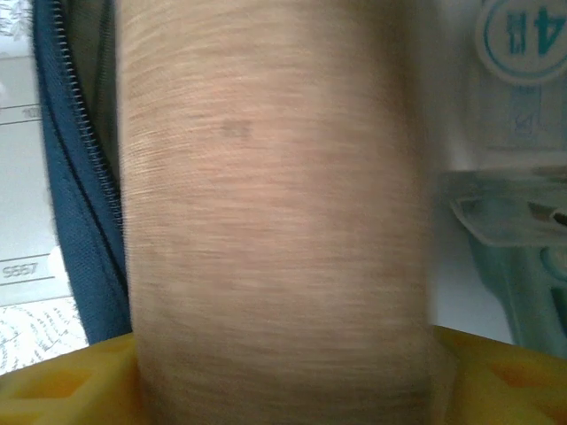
(1) What's the distance to point (96, 239) from the camera position? A rough figure will do.
Solution: The camera sees point (96, 239) at a depth of 4 in.
(2) What's the distance to point (94, 134) from the camera position? A rough figure will do.
Solution: The camera sees point (94, 134) at a depth of 4 in.
(3) What's the distance to point (222, 184) from the camera position? A rough figure will do.
Solution: The camera sees point (222, 184) at a depth of 2 in.
(4) What's the distance to point (63, 248) from the camera position? A rough figure will do.
Solution: The camera sees point (63, 248) at a depth of 4 in.
(5) What's the distance to point (82, 254) from the camera position? A rough figure will do.
Solution: The camera sees point (82, 254) at a depth of 4 in.
(6) For this image, is point (262, 385) less than 5 in away from the camera? (Y/N)
Solution: Y
